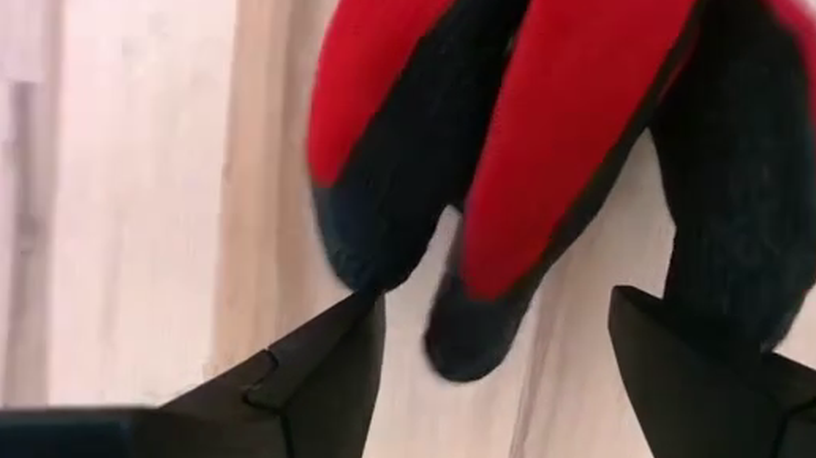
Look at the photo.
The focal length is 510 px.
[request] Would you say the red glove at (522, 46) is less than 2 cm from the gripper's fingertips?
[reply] no
